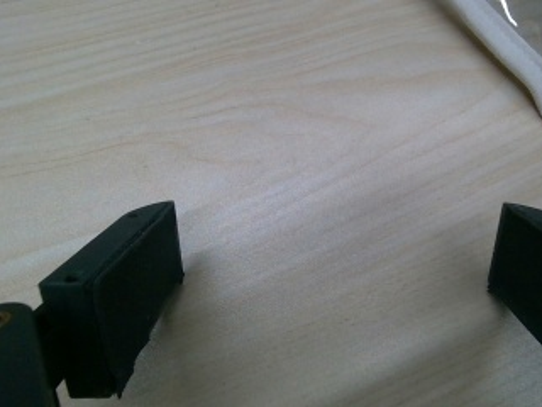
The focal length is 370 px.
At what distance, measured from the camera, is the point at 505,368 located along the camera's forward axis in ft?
0.291

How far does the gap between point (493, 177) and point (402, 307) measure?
0.177 feet

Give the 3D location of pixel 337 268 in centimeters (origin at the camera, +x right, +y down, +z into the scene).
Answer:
(1.9, 1.9, 10.4)

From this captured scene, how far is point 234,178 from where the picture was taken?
120 millimetres

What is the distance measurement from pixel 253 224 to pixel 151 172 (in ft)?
0.128

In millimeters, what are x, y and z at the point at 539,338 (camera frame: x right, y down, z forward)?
(57, 29, 73)

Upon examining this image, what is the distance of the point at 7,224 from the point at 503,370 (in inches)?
5.79

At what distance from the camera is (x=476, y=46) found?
5.46 inches

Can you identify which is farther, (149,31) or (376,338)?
(149,31)

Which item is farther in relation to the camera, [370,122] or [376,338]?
[370,122]

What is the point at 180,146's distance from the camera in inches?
5.01

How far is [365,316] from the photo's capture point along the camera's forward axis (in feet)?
0.320

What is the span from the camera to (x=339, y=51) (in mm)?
142

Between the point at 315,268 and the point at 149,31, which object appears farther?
the point at 149,31

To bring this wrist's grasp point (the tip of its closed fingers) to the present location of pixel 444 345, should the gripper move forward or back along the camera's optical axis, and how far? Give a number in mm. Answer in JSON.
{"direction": "back", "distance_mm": 20}

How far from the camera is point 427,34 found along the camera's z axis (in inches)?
5.64

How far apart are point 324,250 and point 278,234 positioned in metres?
0.014

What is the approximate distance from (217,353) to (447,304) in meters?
0.063

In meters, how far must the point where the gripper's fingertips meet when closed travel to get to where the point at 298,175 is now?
0.021

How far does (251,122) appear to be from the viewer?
5.10 inches

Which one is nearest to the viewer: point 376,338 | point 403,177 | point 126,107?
point 376,338

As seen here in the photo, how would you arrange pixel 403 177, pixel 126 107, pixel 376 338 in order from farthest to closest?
pixel 126 107 → pixel 403 177 → pixel 376 338

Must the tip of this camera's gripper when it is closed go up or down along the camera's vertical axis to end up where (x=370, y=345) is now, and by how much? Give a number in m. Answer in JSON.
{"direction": "down", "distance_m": 0.030}

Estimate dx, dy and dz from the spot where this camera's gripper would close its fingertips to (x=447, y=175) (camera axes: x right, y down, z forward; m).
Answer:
(0.038, -0.017, 0.002)

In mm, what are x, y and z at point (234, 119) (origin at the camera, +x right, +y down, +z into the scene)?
(-12, -29, 131)

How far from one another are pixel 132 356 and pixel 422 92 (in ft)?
0.401

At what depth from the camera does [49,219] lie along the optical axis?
0.118m
